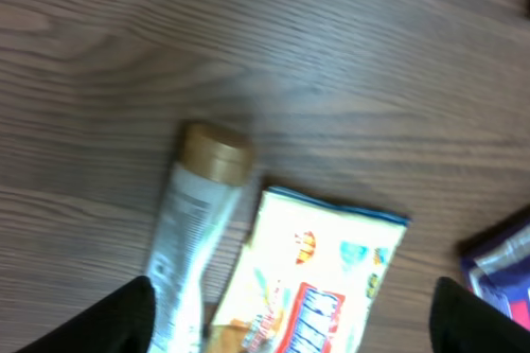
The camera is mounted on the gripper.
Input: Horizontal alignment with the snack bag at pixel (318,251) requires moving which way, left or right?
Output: right
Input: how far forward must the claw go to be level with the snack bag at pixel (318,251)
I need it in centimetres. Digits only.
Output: 14.4
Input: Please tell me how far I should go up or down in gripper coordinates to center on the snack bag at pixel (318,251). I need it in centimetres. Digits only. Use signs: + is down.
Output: 9.9
